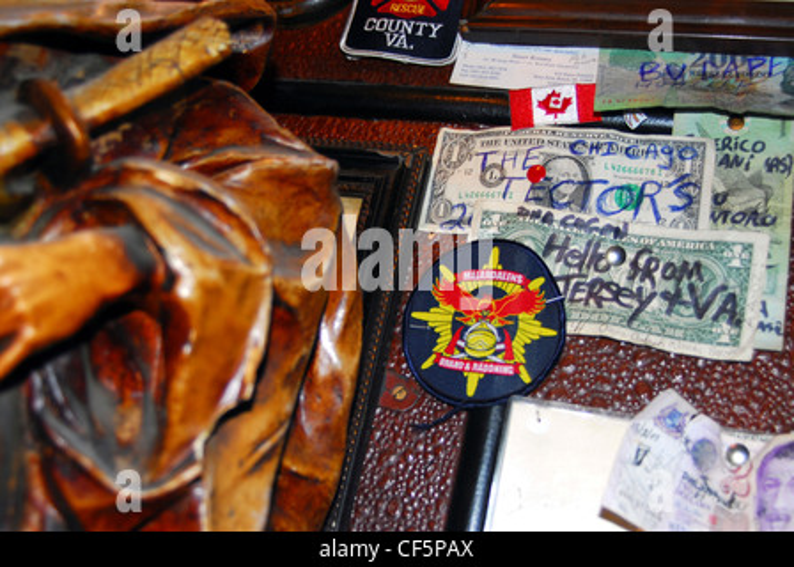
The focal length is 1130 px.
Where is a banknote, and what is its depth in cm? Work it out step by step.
Position in the image: (642, 277)
Endpoints: (472, 224), (755, 312)
Size in the image = √((755 − 472)² + (312 − 224)²) = 296 px
True size ≈ 15.5 cm
Depth = focal length × true size / size in the image = 1130 × 15.5 / 296 = 59.2 cm
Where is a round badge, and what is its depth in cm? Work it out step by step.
Position in the image: (484, 325)
Endpoints: (431, 392), (537, 256)
Size in the image = √((537 − 431)² + (392 − 256)²) = 172 px
True size ≈ 9.1 cm
Depth = focal length × true size / size in the image = 1130 × 9.1 / 172 = 59.8 cm
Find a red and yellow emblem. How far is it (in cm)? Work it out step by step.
Position in the image: (484, 321)
Endpoints: (447, 369), (521, 273)
Size in the image = √((521 − 447)² + (369 − 273)²) = 121 px
True size ≈ 6.3 cm
Depth = focal length × true size / size in the image = 1130 × 6.3 / 121 = 58.8 cm
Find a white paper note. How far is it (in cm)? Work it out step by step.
Position in the image: (523, 66)
Endpoints: (452, 69), (598, 66)
Size in the image = √((598 − 452)² + (69 − 66)²) = 146 px
True size ≈ 8.5 cm
Depth = focal length × true size / size in the image = 1130 × 8.5 / 146 = 65.8 cm
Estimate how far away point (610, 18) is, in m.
0.632
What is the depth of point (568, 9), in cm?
64.0
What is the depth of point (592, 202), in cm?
62.0
